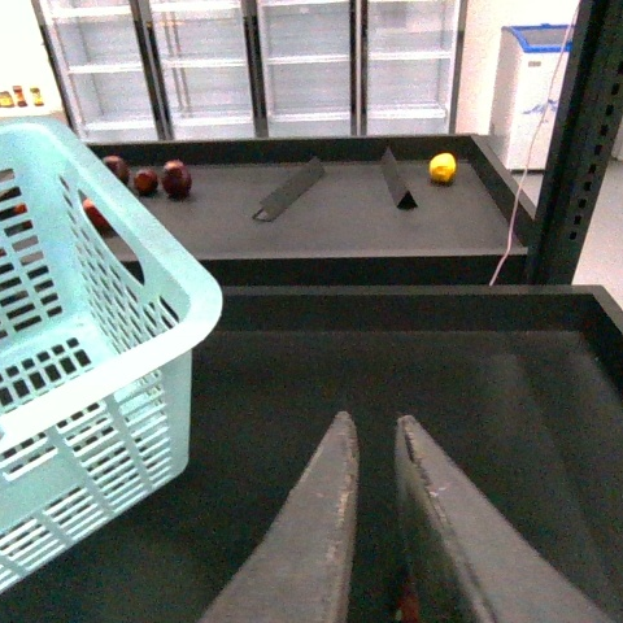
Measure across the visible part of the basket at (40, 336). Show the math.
Real size: about 28.6 cm
Edge pixels: (68, 131), (68, 547)
Size in the image = 547 - 131 = 416 px
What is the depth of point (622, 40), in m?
0.584
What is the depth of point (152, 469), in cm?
33.4
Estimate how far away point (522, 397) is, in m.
0.683
